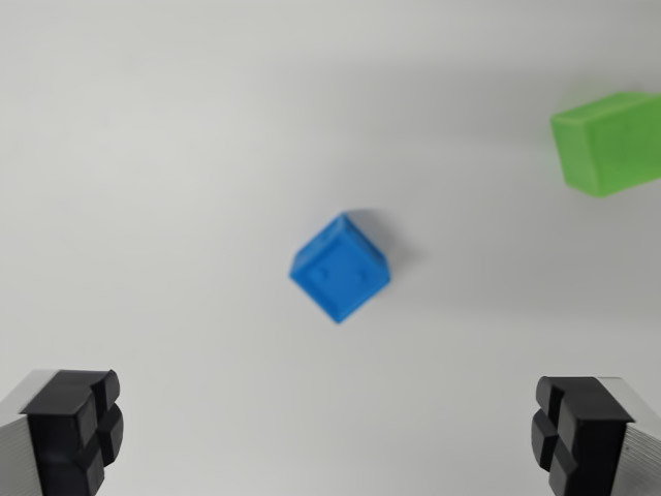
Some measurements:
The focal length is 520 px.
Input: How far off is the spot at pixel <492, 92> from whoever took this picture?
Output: 386 millimeters
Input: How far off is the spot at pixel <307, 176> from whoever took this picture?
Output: 406 millimeters
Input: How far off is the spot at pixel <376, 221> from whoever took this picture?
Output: 414 millimeters
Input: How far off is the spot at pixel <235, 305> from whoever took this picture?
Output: 437 millimeters
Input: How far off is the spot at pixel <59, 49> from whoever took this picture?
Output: 385 millimeters
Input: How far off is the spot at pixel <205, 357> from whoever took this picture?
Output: 451 millimeters
